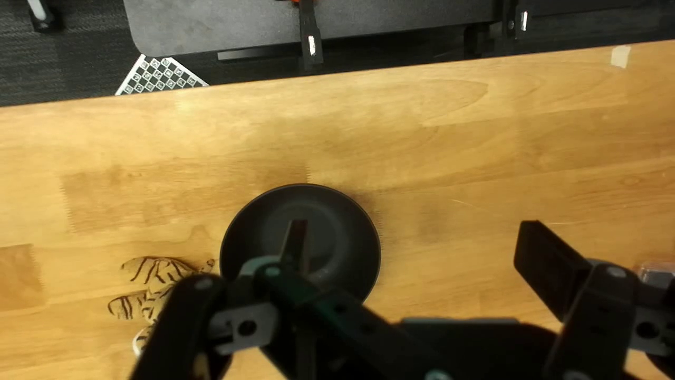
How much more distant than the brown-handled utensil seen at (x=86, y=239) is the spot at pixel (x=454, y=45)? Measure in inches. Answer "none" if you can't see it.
none

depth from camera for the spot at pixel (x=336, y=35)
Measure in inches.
16.8 inches

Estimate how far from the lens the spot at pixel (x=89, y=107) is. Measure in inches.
16.3 inches

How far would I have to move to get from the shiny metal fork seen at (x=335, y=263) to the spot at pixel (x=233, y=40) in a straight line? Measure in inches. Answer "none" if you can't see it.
none

